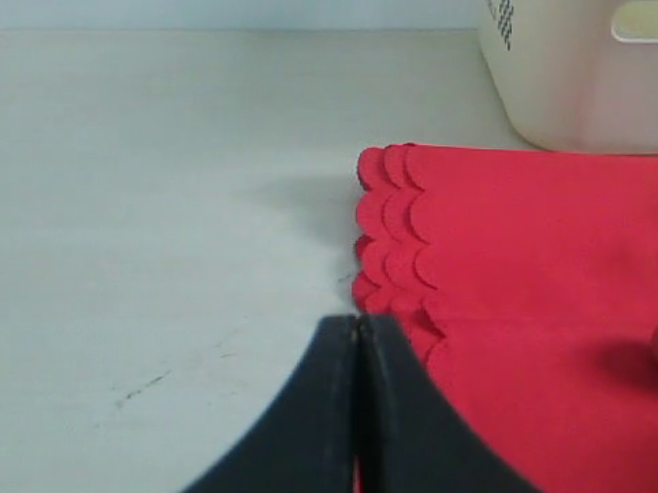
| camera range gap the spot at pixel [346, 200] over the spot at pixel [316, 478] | 37 cm |
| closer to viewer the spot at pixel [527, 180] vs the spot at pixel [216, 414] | the spot at pixel [216, 414] |
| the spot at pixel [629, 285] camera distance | 37 cm |
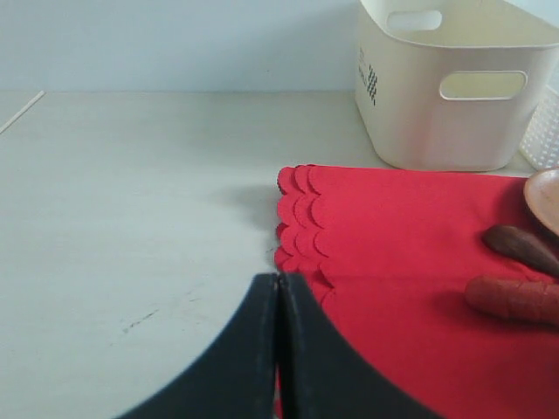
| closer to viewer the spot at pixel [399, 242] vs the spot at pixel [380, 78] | the spot at pixel [399, 242] |
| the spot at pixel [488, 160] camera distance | 47 cm |
